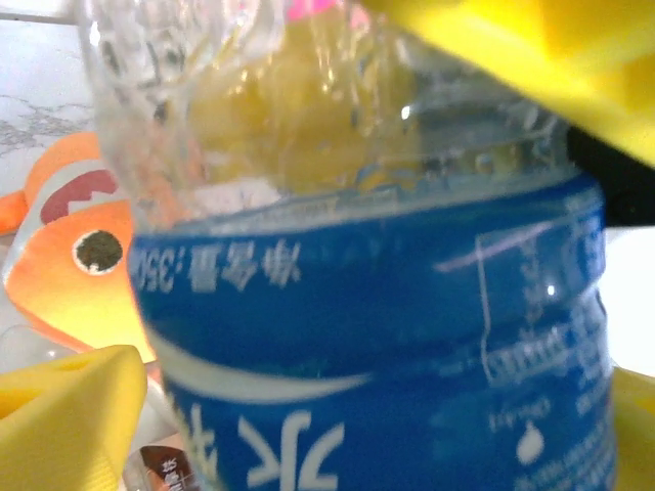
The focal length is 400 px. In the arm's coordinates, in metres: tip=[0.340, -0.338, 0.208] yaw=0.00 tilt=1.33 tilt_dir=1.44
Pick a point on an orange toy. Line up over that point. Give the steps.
Orange toy: pixel (64, 271)
Spot straight below the gripper: below the picture
Offset right in the picture ≈ -0.086 m
Offset up in the picture ≈ 0.077 m
Picture right, in the arm's axes = (cos(yaw), sin(yaw)) = (cos(0.00), sin(0.00)) = (1.000, 0.000)
Picture up, in the arm's axes = (-sin(yaw), cos(yaw)) = (0.000, 1.000)
Move = offset right · picture right + offset up · picture up = -0.086 · (1.000, 0.000) + 0.077 · (0.000, 1.000) = (-0.086, 0.077) m
Target = tip + move = (0.340, -0.338) + (-0.086, 0.077) = (0.254, -0.261) m
Length of the move = √((-0.086)² + 0.077²) = 0.115 m
Lined up already (within 0.02 m)? 0.115 ≥ 0.02, so no
